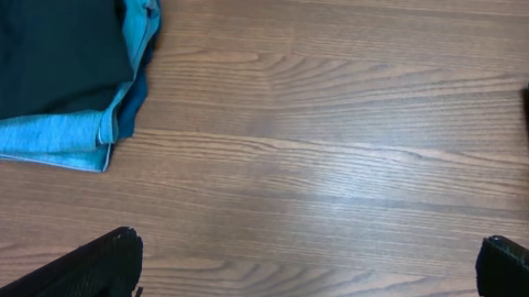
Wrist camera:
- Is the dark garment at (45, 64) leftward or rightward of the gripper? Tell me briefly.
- The dark garment at (45, 64)? left.
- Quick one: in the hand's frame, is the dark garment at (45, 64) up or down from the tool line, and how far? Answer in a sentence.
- Go 4.5 cm down.
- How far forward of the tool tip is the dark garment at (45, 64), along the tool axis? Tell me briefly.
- Around 31.3 cm forward.
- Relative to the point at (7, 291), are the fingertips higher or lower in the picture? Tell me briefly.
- In the picture, the fingertips appear higher than the point at (7, 291).
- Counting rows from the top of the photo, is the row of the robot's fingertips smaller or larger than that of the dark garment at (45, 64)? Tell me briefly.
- The row number is larger for the robot's fingertips.
